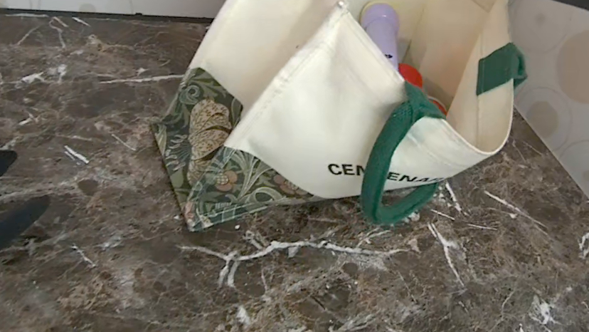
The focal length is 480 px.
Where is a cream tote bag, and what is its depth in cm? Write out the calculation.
Pixel: (294, 119)
Edge pixels: (213, 23), (487, 157)
Size in the image = √((487 - 213)² + (157 - 23)²) = 305 px
Real size ≈ 23.7 cm
Depth = focal length × real size / size in the image = 480 × 23.7 / 305 = 37.3 cm
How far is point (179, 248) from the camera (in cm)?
40.7
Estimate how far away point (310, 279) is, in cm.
43.1
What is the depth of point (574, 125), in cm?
75.9
